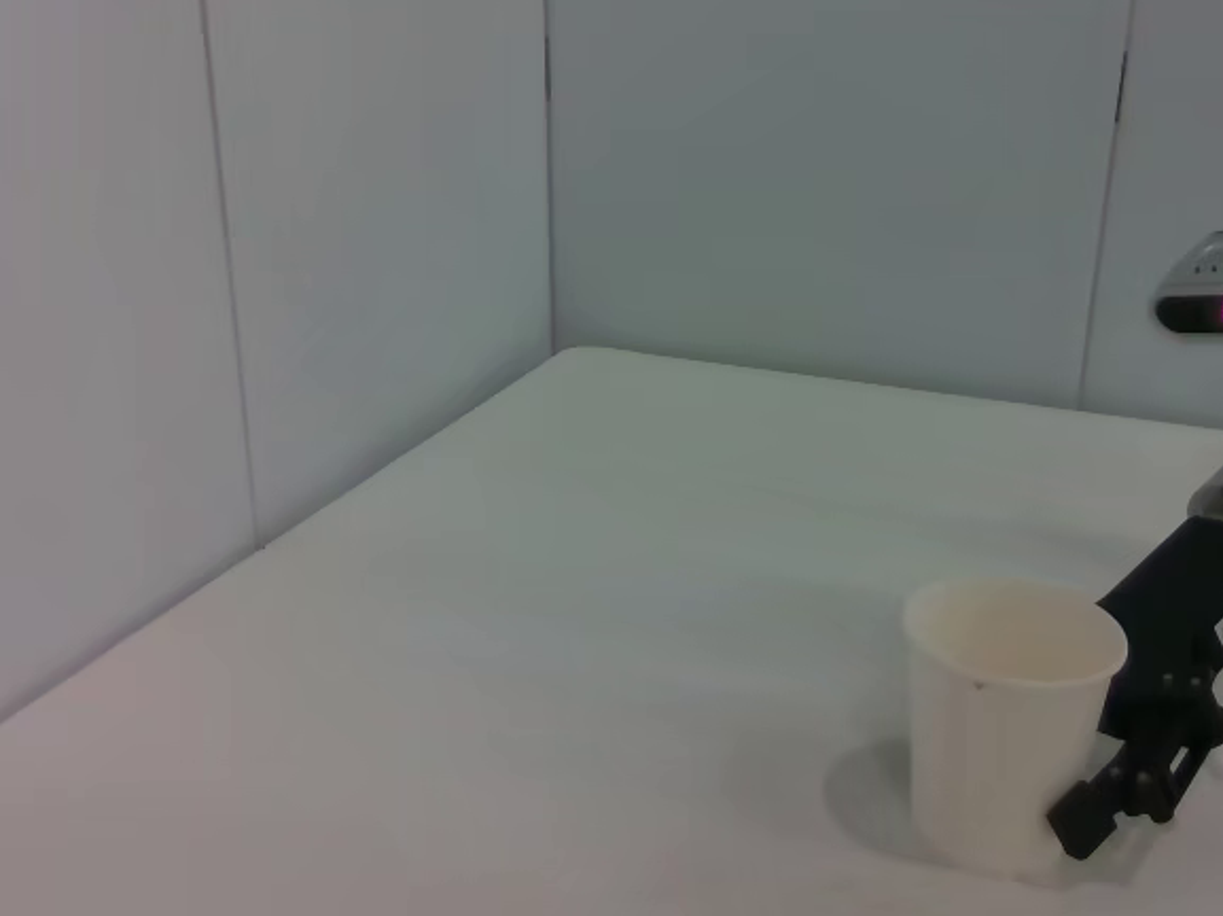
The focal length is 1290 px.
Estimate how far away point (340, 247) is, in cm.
71.8
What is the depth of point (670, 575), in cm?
64.3
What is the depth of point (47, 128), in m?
0.52
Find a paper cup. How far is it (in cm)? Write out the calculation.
Location: (1016, 747)
Edge pixels: (908, 725), (1096, 725)
Span in pixels = 1096 - 908 = 188 px
Actual span ~ 6.5 cm
Depth = focal length * actual span / span in pixels = 1290 * 6.5 / 188 = 44.6 cm
